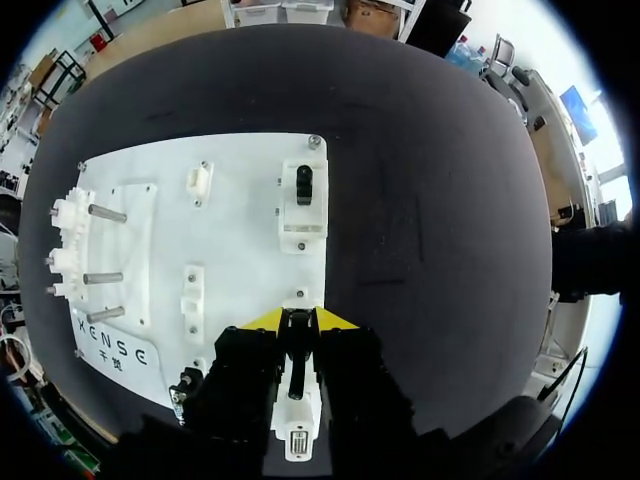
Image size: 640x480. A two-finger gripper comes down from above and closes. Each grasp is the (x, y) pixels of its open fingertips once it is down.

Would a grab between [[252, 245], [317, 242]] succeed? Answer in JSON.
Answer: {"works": false, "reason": "misses"}

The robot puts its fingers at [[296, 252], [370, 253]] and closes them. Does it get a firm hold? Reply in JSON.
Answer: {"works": false, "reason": "misses"}

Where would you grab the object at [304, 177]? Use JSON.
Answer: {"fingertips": [[270, 197], [334, 193]]}

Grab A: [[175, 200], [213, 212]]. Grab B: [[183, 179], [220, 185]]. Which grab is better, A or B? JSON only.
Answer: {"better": "B", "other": "slips"}

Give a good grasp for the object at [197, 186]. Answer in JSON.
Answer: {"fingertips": [[181, 183], [220, 189]]}

